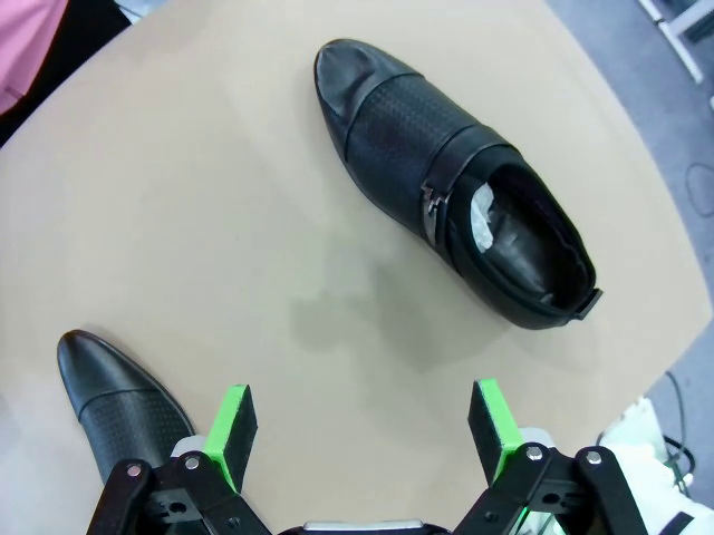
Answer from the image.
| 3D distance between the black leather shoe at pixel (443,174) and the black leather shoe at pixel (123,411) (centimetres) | 29.5 |
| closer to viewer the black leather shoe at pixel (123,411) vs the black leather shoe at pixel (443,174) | black leather shoe at pixel (443,174) |
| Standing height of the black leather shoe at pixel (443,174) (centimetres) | 9.8 |
